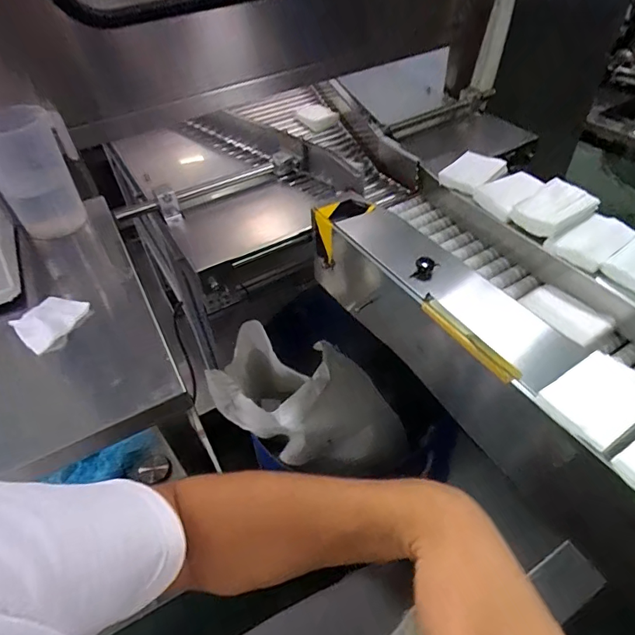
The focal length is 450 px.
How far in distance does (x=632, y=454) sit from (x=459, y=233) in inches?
17.92

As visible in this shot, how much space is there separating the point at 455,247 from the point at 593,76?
0.803 metres

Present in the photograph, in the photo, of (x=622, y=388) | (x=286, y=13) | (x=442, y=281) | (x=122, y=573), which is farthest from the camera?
(x=286, y=13)

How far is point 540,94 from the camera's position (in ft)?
3.716

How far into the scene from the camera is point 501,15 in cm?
97.9

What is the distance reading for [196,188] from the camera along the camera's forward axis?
0.823 metres

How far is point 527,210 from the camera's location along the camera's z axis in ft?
2.113

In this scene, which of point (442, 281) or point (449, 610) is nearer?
point (449, 610)

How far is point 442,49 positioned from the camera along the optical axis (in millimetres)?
1060

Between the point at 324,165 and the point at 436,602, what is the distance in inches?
31.51

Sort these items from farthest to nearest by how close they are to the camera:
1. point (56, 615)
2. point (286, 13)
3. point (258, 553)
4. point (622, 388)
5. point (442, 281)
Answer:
point (286, 13)
point (442, 281)
point (622, 388)
point (258, 553)
point (56, 615)

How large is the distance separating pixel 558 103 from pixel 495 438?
869 millimetres

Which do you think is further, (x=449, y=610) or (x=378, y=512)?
(x=378, y=512)

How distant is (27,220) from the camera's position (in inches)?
27.78

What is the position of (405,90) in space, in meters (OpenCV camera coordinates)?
(0.216, -0.557, 1.116)

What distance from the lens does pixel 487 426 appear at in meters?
1.063

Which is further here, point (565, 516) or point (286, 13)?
point (565, 516)

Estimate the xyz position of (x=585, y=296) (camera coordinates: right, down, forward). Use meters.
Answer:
(0.357, -0.028, 0.606)

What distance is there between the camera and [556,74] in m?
1.105

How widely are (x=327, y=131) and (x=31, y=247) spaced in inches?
27.02

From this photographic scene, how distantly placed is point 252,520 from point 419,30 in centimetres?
106.1

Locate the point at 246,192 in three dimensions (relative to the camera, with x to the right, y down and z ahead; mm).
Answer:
(-137, -241, 876)

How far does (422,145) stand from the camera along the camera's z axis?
1054mm
